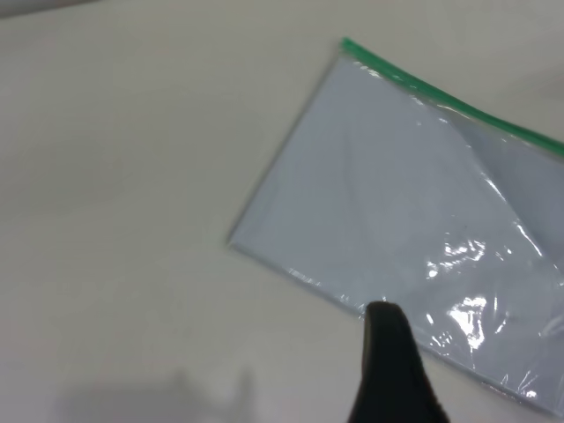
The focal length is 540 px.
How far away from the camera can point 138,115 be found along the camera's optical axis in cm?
46.3

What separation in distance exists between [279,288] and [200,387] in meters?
0.097

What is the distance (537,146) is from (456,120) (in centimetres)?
7.9

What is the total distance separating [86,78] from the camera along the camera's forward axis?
18.27 inches

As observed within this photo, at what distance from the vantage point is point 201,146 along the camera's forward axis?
18.34 inches

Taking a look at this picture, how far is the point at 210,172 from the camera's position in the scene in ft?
1.512

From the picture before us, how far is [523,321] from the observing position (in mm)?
452

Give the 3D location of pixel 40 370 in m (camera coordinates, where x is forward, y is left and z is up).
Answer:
(0.388, 0.176, -0.109)

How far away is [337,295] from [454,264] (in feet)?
0.341

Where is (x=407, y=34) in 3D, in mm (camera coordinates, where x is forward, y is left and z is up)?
(540, -119, 182)

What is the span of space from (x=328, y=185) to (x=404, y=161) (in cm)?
7.5

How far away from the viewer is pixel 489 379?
0.438 metres

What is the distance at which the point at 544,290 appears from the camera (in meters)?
0.461

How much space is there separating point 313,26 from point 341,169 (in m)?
0.151

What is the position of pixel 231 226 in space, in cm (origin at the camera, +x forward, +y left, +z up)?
(45.0, 4.7, -0.7)

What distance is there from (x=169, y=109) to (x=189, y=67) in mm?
47

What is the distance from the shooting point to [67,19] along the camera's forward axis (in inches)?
18.83

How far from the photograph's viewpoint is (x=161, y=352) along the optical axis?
0.408m
